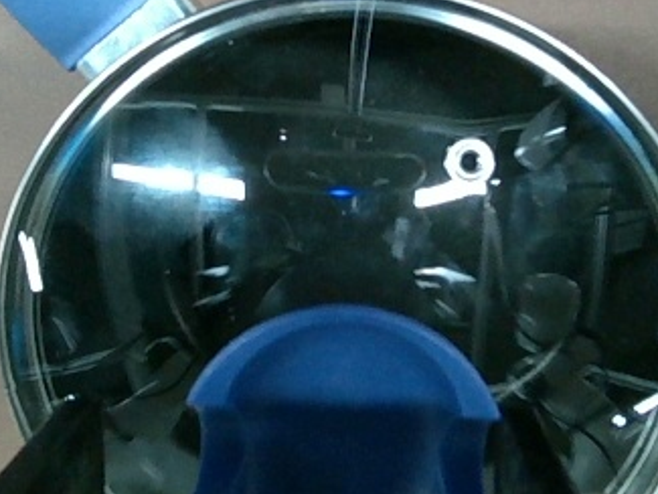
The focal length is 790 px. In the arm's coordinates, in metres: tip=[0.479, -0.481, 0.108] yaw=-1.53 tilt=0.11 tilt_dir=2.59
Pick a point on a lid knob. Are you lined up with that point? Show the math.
Lid knob: at (343, 448)
Where the gripper would land: (299, 459)
Offset right in the picture ~ 0.012 m
Offset up in the picture ~ 0.016 m
Picture right, in the arm's axes = (cos(yaw), sin(yaw)) = (cos(-1.53), sin(-1.53)) = (0.041, -0.999)
Picture up, in the arm's axes = (-sin(yaw), cos(yaw)) = (0.999, 0.041)
Move = offset right * picture right + offset up * picture up = 0.012 * (0.041, -0.999) + 0.016 * (0.999, 0.041) = (0.016, -0.011) m
New position = tip + move = (0.479, -0.481) + (0.016, -0.011) = (0.495, -0.492) m
Distance to move = sqrt(0.016**2 + (-0.011)**2) = 0.019 m
Lined up (within 0.02 m)? 0.019 < 0.02, so yes
